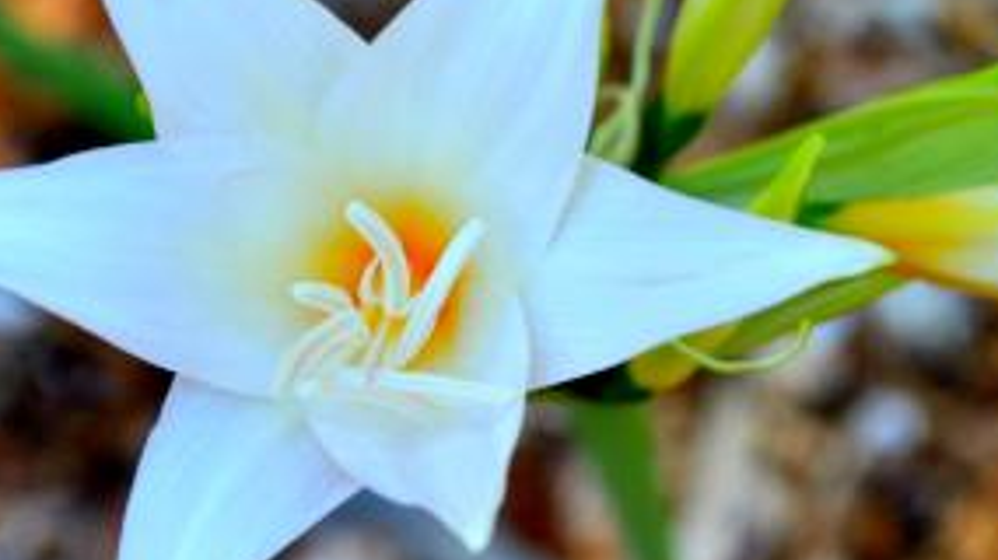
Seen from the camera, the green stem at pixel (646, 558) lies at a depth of 0.424 m.
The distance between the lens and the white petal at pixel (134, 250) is 0.349 m.
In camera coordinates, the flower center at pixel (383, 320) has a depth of 0.357 m.
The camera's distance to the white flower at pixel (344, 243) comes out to 0.367 m.
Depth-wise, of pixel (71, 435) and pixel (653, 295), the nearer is pixel (653, 295).
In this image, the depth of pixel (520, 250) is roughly 0.351 m.
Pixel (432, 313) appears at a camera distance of 0.348 m.
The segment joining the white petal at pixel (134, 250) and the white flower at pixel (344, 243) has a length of 0.027 m.
